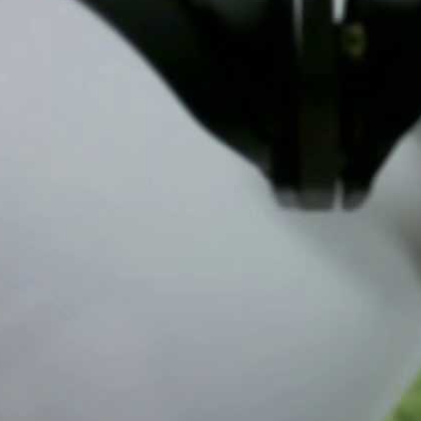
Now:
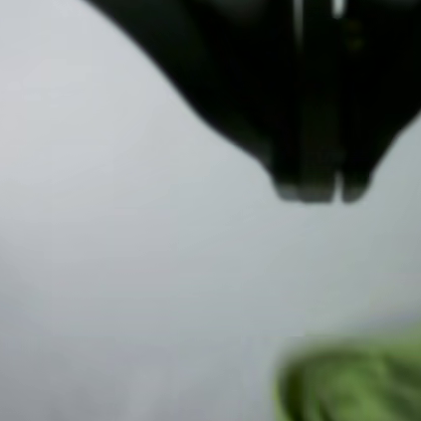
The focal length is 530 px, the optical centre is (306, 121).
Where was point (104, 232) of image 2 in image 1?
out of view
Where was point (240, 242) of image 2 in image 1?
[124, 300]
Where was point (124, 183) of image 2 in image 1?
out of view
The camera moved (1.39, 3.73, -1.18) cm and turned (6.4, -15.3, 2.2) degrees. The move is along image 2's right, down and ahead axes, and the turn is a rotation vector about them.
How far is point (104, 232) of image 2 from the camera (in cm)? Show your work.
Match in image 1: out of view, so can't triangulate
Estimated depth ≈ 19.6 cm
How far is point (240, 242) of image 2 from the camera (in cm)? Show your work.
Match in image 1: (124, 300)
Lens distortion: small
With the camera's turn undone = (124, 300) rotated by (-6.4, 15.3, -2.2) degrees = (276, 362)
Parallax in y = 362 − 242 = 120 px
Pixels from centre = 362 − 121 = 241 px
Depth = (focal length × move down − pixels from centre × move ahead) ÷ parallax = (530 × 3.73 − 241 × (-1.18)) ÷ 120 = (1976.9 − (-284.38)) ÷ 120 = 2261.28 ÷ 120 = 18.8 cm
